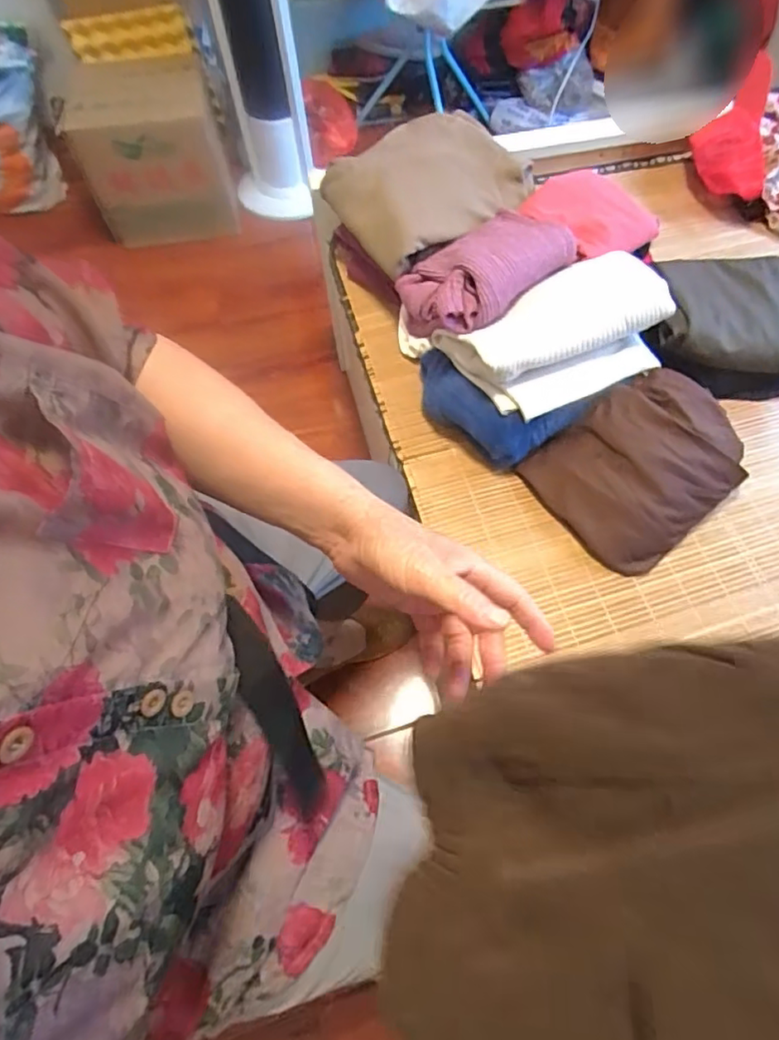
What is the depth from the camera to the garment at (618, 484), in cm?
73.9
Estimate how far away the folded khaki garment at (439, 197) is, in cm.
90.9
